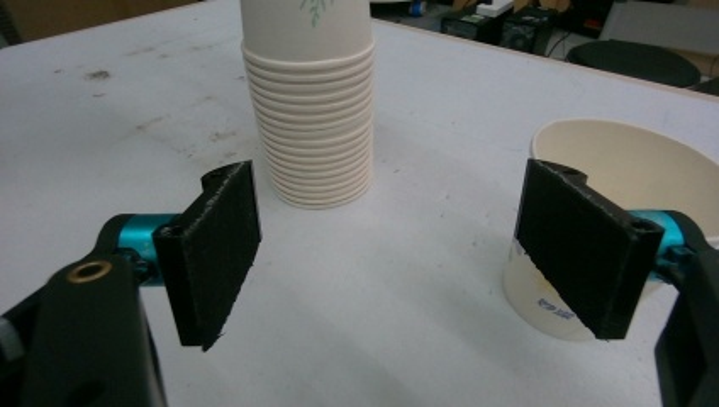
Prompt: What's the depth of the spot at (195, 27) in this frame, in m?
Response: 0.513m

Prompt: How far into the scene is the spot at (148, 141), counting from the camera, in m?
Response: 0.296m

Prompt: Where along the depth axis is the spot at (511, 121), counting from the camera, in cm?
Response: 31.8cm

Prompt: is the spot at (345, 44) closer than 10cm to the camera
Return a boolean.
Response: false

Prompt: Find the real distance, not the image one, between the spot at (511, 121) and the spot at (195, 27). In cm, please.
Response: 44.5cm

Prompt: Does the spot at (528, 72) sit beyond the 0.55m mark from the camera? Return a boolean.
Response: false

